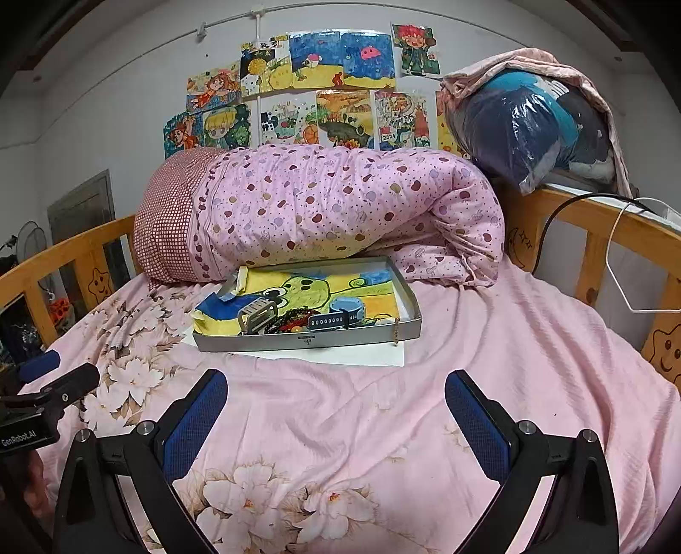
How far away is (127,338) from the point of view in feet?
1.281

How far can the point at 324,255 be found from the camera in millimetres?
540

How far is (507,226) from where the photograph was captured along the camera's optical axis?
0.537 metres

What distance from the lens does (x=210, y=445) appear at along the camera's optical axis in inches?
8.67

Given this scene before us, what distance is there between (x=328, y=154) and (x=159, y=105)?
1189 millimetres

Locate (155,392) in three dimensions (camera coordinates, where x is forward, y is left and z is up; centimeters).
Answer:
(27.9, 24.7, -13.0)

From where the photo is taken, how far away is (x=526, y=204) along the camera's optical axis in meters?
0.441

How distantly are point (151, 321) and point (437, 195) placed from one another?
2.070 ft

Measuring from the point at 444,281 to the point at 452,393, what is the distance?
0.430m

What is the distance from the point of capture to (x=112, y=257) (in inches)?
50.34

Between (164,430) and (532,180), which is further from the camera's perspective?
(532,180)

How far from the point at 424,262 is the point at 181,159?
0.748 meters

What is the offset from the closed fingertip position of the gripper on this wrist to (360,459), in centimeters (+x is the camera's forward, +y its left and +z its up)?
(7.5, -2.1, -11.1)

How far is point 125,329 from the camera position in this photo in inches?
15.67

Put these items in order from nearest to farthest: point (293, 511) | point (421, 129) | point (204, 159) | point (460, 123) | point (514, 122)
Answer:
point (293, 511), point (514, 122), point (460, 123), point (204, 159), point (421, 129)

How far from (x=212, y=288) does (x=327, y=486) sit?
20.29 inches

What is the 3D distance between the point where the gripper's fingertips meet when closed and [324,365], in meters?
0.215

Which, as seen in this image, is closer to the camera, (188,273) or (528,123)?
(528,123)

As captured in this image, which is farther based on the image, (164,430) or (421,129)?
(421,129)

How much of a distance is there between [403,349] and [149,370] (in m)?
0.388

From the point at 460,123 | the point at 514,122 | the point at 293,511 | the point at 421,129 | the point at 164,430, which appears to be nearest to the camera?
the point at 164,430

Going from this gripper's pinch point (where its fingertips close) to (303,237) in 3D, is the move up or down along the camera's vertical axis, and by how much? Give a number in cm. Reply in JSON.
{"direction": "up", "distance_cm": 15.1}

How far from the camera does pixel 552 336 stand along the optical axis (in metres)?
0.270

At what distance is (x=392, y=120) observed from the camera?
102.0 cm

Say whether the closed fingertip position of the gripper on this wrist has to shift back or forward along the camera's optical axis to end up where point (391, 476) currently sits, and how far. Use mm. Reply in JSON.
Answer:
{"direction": "forward", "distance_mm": 47}

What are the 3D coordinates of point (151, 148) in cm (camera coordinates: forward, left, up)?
(97.7, 99.3, 80.0)

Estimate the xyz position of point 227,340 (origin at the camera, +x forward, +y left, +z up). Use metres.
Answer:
(0.357, 0.160, -0.063)
